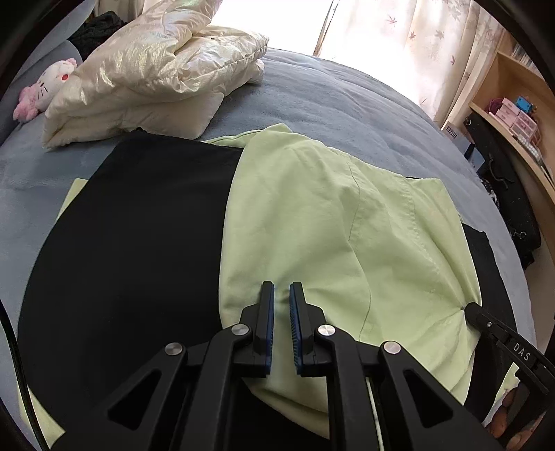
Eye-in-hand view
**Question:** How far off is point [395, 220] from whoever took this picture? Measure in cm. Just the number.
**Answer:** 16.9

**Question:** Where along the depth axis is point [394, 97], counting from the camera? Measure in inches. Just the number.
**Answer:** 24.9

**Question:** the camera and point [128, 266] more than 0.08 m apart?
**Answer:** yes

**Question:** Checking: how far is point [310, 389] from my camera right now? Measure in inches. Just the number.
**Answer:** 3.3

